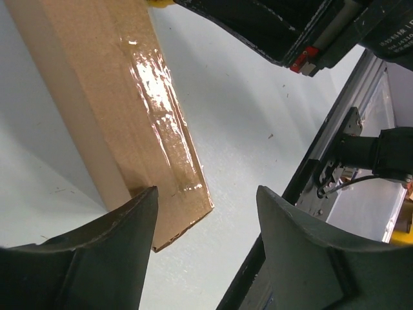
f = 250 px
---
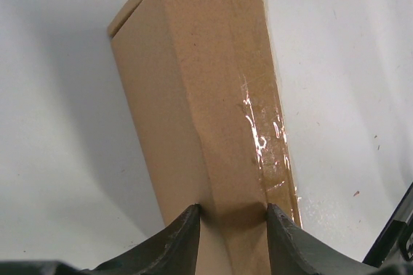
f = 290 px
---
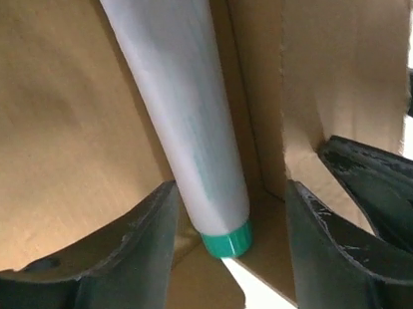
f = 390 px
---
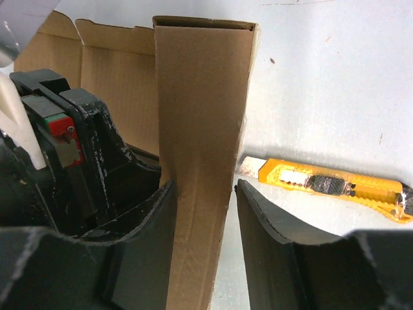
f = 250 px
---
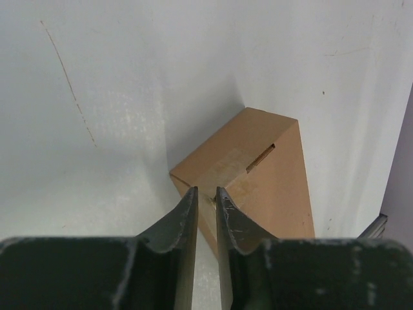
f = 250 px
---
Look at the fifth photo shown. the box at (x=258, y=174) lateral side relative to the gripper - Right.
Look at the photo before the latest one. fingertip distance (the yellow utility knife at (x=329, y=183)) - 11.0 cm.
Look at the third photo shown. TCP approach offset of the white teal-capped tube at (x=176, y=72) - 4.1 cm.
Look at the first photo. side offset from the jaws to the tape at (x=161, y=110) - Left: 2.6 cm.
